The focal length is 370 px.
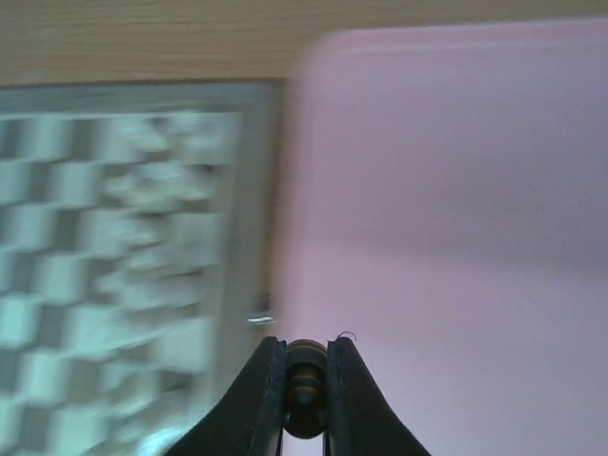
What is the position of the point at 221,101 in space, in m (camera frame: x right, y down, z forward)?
(-0.052, -0.080, 0.235)

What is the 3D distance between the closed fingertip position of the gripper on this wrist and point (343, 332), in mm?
130

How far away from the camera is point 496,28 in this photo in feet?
0.736

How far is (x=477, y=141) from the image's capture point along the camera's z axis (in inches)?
8.66

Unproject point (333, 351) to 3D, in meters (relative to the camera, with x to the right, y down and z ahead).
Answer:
(0.006, 0.027, 0.080)

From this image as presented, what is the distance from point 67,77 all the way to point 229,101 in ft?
0.497

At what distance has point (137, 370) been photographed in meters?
0.218

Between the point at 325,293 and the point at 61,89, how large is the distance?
0.229 meters

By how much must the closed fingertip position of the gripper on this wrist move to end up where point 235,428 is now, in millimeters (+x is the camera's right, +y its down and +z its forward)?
(-11, -5, -43)

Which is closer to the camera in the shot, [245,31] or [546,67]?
[546,67]

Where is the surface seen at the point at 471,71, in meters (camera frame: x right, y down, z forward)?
(0.102, -0.095, 0.225)

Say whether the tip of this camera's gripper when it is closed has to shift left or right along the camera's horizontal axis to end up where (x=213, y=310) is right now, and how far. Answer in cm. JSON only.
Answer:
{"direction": "left", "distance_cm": 5.4}

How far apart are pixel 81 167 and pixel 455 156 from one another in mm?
239

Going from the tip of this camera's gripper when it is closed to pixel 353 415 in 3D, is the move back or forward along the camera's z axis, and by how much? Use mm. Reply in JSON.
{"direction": "back", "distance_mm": 39}

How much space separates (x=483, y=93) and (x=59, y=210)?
0.278 m

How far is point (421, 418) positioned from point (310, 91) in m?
0.208

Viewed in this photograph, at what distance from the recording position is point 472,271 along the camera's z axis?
0.212 meters

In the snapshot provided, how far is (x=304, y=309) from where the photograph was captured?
8.91 inches

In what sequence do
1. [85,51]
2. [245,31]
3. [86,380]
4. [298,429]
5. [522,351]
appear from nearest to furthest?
[298,429] < [522,351] < [86,380] < [245,31] < [85,51]

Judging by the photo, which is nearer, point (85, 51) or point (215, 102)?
point (215, 102)

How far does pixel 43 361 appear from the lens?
0.229 meters

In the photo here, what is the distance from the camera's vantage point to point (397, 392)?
210 millimetres

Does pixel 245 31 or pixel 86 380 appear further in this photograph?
pixel 245 31

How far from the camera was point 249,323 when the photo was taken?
21.4 centimetres

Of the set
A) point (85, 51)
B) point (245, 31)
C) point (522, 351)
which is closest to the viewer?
point (522, 351)

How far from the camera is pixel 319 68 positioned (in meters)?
0.243

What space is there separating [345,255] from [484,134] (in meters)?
0.110
